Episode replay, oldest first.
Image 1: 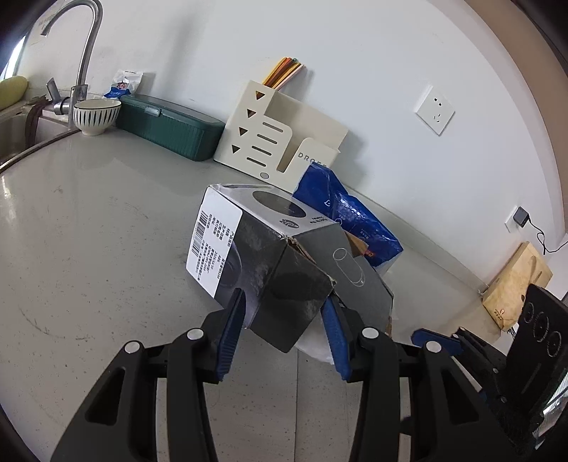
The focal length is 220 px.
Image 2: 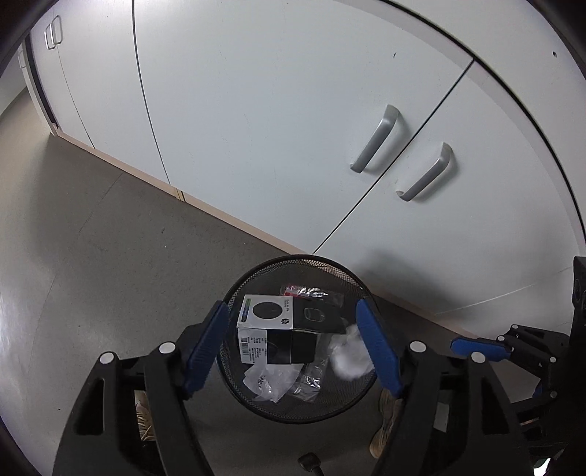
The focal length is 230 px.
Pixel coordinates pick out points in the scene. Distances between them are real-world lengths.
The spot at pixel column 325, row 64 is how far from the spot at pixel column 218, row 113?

I get 17.0 cm.

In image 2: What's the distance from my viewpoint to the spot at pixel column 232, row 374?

I'd say 25.8 cm.

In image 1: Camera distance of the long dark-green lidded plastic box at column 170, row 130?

32.0 cm, roughly.

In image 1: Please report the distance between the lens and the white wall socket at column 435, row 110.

Looks like 35.6 cm.

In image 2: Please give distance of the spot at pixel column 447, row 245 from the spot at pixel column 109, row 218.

Close to 84.7 cm.

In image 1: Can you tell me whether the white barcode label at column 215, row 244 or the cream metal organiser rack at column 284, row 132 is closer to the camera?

Pretty sure it's the white barcode label.

